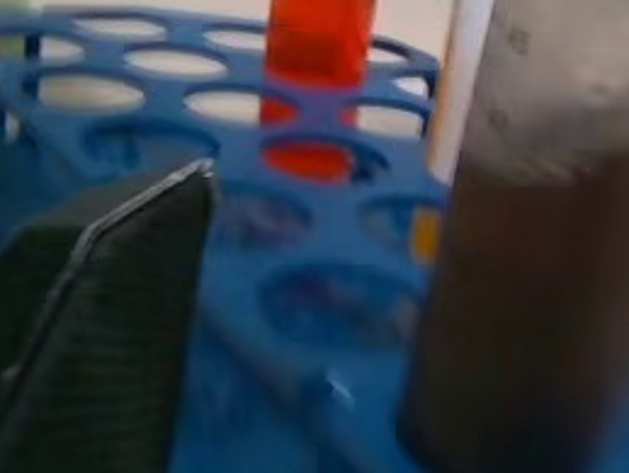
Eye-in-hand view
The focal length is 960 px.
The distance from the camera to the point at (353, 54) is 0.268 meters.
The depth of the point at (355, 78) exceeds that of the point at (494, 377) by 0.153 meters.
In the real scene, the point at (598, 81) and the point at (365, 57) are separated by 0.179 meters, point to point.
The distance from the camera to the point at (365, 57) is 0.272 meters.
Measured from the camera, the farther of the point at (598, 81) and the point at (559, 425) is the point at (559, 425).
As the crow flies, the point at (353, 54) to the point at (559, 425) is 0.167 meters.
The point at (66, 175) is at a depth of 0.193 meters.
